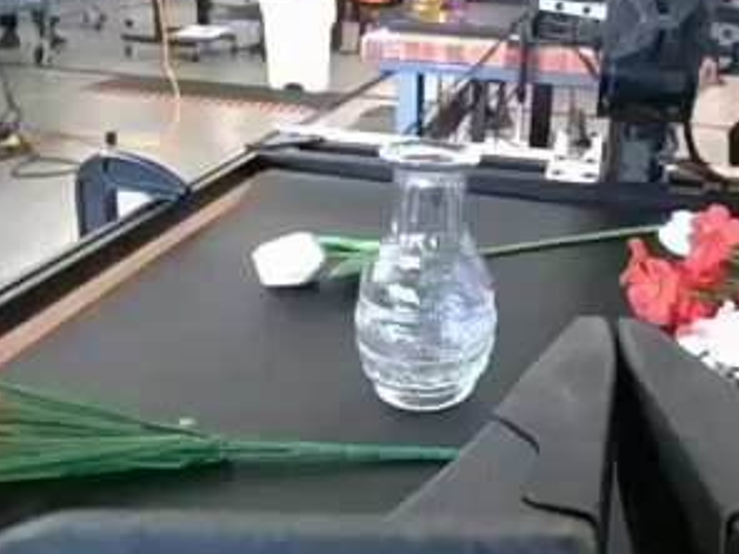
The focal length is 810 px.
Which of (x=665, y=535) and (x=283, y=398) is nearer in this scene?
(x=665, y=535)

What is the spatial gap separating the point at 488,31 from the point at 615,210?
138.9cm

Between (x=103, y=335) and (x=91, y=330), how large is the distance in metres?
0.012

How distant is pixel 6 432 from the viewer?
412mm

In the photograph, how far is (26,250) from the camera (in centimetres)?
310.2

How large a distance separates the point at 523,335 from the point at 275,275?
0.586 ft

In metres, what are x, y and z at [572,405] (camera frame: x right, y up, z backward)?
(0.019, -0.012, -0.075)

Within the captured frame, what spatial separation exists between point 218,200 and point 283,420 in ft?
1.181

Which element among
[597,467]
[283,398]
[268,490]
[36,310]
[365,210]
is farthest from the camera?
[365,210]

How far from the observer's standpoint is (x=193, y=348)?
52.3cm

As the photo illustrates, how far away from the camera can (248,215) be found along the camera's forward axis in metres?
0.732

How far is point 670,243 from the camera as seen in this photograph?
558mm

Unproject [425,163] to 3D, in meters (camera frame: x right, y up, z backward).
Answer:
(0.029, 0.057, -0.407)

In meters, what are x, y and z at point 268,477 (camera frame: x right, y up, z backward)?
(-0.045, -0.094, -0.408)

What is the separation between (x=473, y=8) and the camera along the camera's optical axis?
2.168 m

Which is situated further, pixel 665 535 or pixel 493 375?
pixel 493 375

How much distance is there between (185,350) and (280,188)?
0.304 meters

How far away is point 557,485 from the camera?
0.062 metres

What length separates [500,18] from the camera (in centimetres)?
211.4

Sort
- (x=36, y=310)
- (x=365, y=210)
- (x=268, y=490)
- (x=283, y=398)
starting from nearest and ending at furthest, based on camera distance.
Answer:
(x=268, y=490), (x=283, y=398), (x=36, y=310), (x=365, y=210)

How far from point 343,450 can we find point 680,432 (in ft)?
1.142

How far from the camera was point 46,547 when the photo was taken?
39mm
